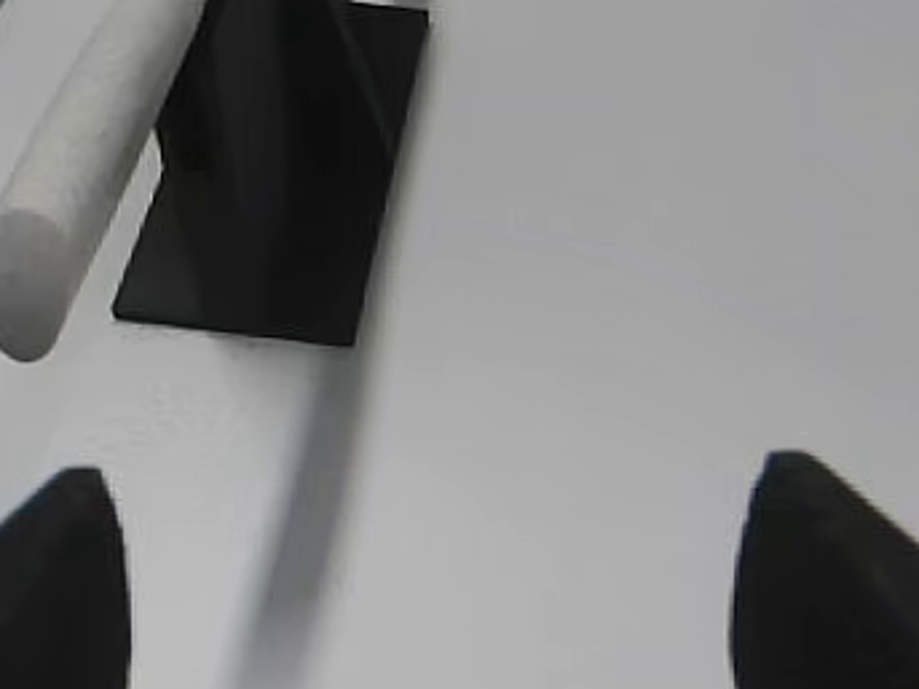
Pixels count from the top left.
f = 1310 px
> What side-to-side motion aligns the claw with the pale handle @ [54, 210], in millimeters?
73 mm left
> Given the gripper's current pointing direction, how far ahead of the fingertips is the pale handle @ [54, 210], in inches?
5.8 in
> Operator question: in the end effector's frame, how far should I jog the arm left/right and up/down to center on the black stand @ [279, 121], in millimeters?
44 mm left and 47 mm down
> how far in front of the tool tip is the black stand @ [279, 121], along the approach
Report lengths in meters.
0.297 m
